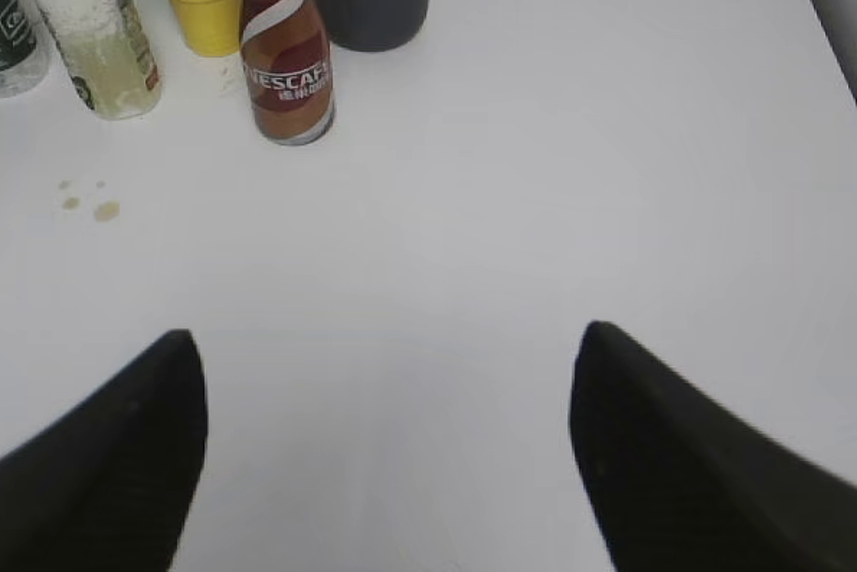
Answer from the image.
1. moving the gripper 20 cm forward: do the fingertips end up past the bottle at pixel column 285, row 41?
no
2. The bottle left of gripper?
yes
